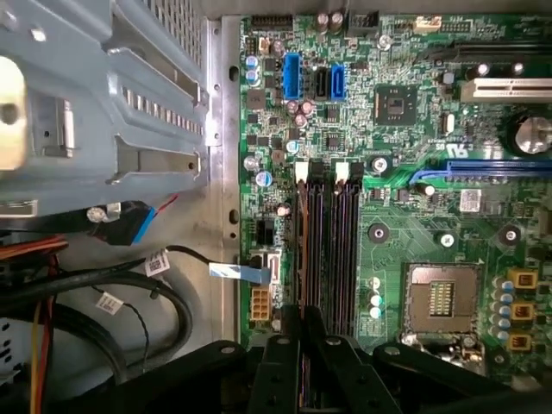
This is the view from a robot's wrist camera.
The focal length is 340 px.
The Euclidean distance from the spot at (260, 19) to the bare metal case floor at (220, 234) measures 13 centimeters.
The spot at (423, 281) is farther from the camera than the spot at (346, 349) by 9 centimeters.
As the crow flies, the spot at (307, 121) to the spot at (217, 314) is 13 centimeters.
The distance from the camera to the spot at (445, 266) is 20 centimeters.
The spot at (7, 359) and the spot at (445, 266) sit about 28 centimeters from each other.
